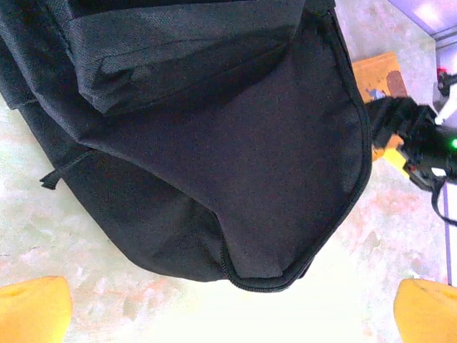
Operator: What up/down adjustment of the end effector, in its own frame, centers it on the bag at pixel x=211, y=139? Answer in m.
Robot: 0.021 metres down
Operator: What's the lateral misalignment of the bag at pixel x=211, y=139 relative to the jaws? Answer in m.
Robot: 0.016 metres left
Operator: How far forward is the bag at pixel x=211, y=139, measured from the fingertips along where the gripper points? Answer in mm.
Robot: ~146 millimetres
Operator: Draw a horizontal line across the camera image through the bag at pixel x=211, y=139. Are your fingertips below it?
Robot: yes
